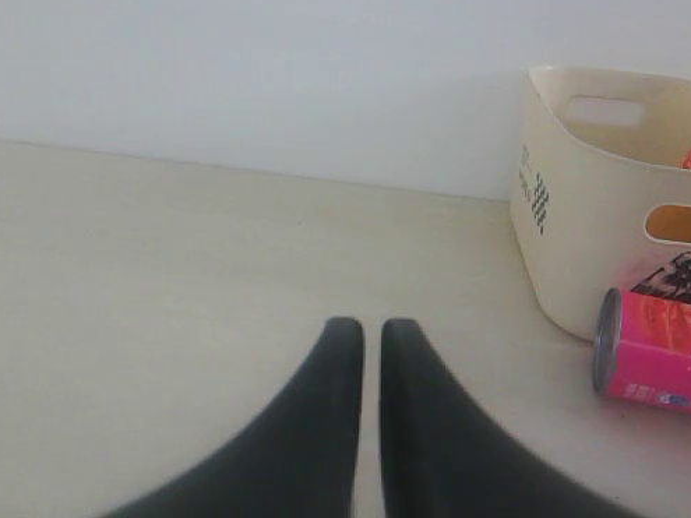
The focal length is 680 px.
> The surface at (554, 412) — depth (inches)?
approximately 15.6 in
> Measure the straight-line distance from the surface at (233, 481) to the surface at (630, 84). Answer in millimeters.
approximately 585 mm
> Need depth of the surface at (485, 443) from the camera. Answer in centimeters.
approximately 7.4 cm
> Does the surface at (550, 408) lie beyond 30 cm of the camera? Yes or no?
yes
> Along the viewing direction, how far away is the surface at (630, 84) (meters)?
approximately 0.568 m
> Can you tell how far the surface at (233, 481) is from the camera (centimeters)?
approximately 6.9 cm
